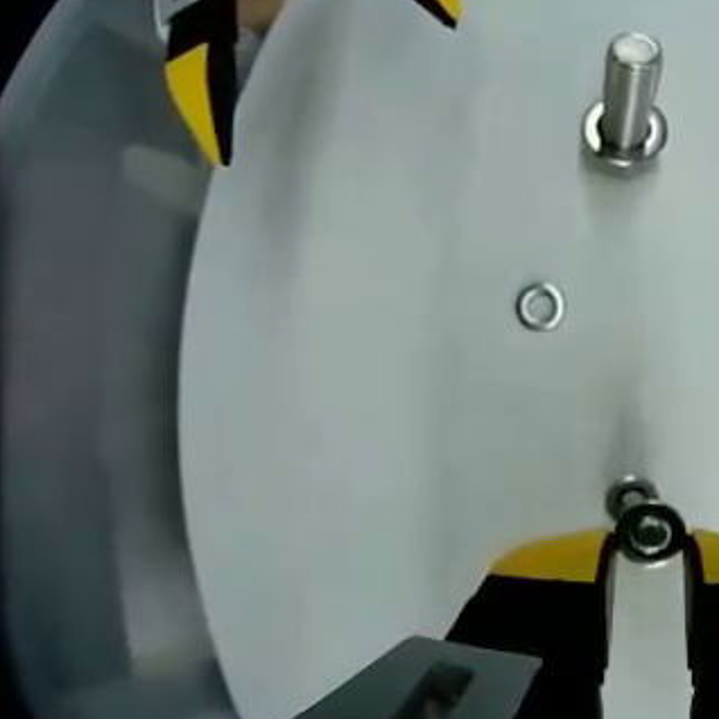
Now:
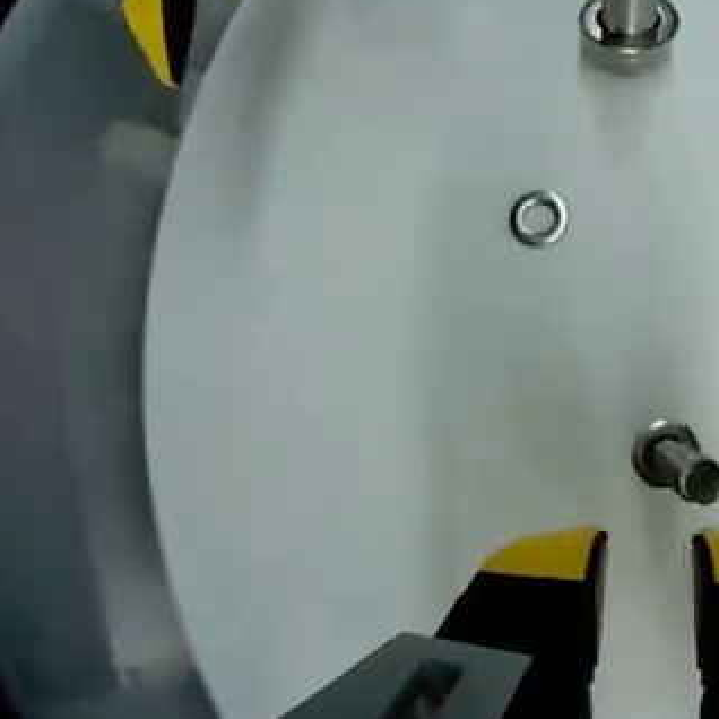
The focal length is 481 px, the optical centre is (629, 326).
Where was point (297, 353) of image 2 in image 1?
[330, 403]
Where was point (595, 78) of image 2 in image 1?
[592, 179]
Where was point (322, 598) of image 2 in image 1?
[345, 605]
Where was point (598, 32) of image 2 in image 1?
[596, 142]
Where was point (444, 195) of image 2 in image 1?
[460, 280]
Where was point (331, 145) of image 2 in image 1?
[357, 219]
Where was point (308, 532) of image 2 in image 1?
[336, 551]
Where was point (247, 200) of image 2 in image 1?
[279, 258]
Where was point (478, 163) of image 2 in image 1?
[489, 254]
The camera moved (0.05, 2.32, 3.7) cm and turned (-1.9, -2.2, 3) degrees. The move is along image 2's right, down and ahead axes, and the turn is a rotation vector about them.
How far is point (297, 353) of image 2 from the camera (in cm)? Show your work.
Same point in image 1: (330, 403)
Lens distortion: too large to triangulate
Depth by eye ≈ 14.1 cm
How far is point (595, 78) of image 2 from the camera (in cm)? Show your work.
Same point in image 1: (592, 179)
Lens distortion: too large to triangulate
Depth by eye ≈ 16.2 cm
